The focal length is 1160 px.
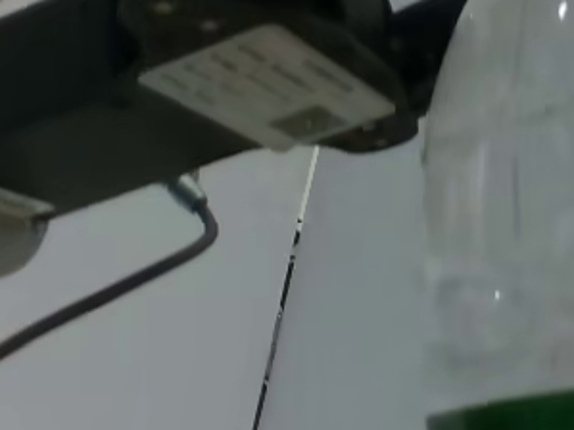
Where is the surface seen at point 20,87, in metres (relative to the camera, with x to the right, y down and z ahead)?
(-0.036, -0.018, 0.163)

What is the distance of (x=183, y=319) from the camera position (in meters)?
0.88

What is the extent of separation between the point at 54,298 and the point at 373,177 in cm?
24.1

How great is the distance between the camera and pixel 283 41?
142 mm

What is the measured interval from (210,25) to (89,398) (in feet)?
2.42

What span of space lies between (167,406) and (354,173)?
221 millimetres

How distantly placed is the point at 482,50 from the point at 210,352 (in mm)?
770

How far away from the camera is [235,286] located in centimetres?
89.5

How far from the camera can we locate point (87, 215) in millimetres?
840

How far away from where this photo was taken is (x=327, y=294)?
0.86 meters

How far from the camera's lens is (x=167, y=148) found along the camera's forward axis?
0.568ft

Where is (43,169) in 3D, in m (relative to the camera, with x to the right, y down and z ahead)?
(-0.036, -0.007, 0.176)

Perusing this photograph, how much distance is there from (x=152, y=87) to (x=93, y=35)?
0.035 feet

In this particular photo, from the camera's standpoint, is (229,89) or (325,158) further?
(325,158)

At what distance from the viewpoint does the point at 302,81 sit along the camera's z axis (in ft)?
0.50

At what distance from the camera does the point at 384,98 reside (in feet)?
0.53

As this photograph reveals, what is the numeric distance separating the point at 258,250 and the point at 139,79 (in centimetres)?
75.2

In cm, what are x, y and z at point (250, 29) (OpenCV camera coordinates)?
(-0.4, -2.2, 13.9)

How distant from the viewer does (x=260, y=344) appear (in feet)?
2.98
